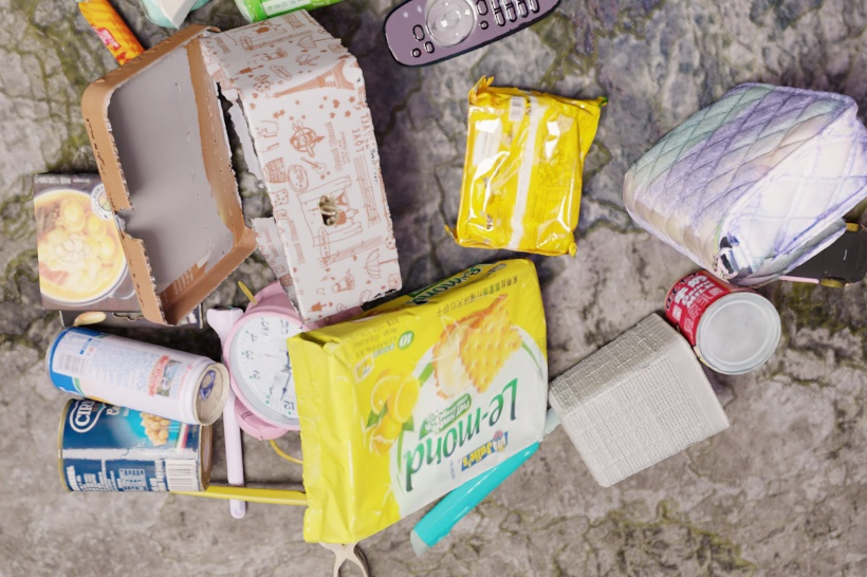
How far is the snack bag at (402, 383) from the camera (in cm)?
72.8
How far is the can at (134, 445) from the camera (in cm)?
78.3
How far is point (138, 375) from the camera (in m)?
0.72
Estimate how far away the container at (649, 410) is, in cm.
79.1
